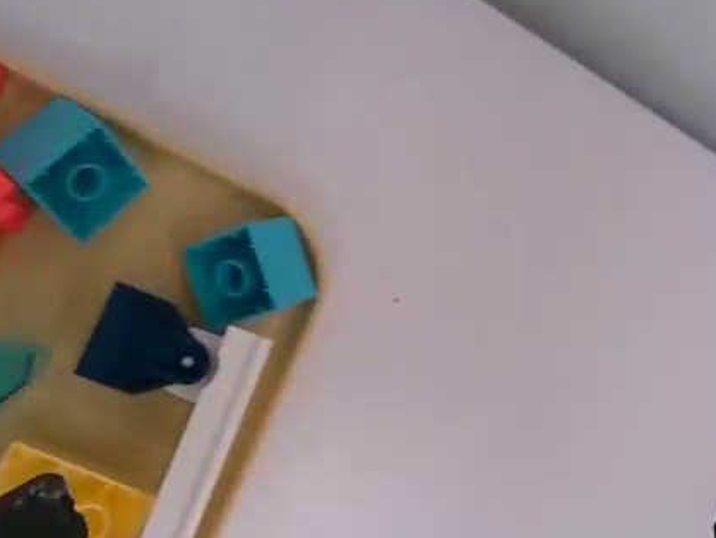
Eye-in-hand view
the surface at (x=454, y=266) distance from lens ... 0.29 m
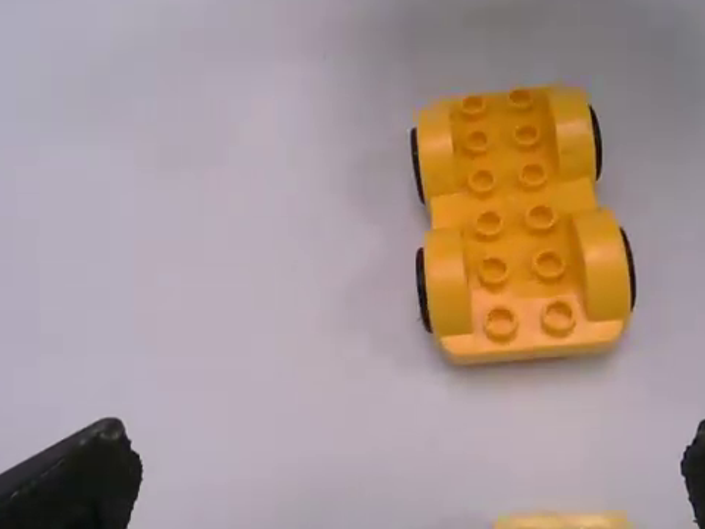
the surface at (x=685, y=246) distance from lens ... 0.18 m
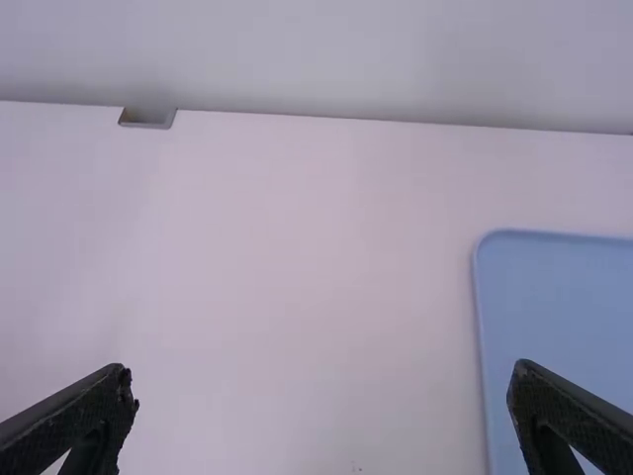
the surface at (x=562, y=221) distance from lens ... 0.38 m
